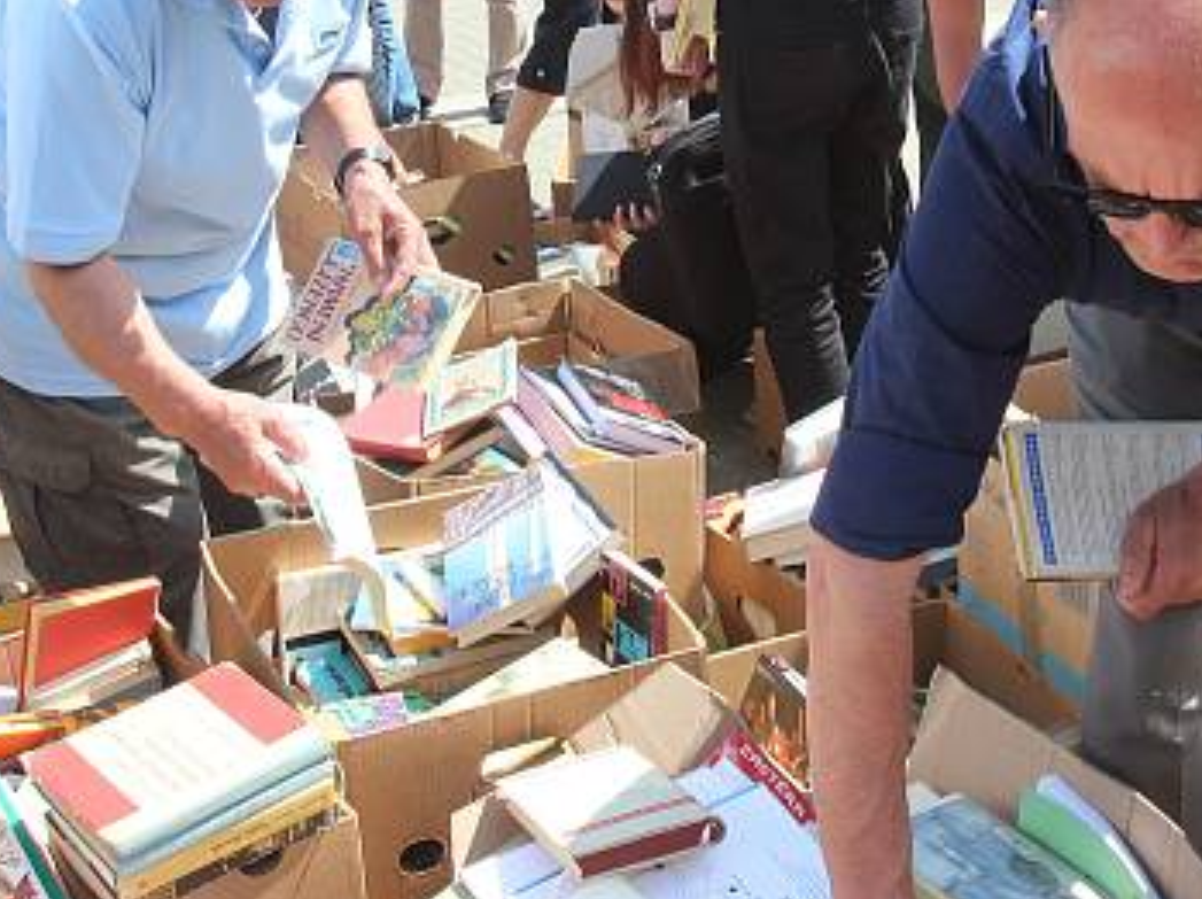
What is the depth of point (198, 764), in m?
2.127
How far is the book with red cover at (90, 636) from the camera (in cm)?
256.4
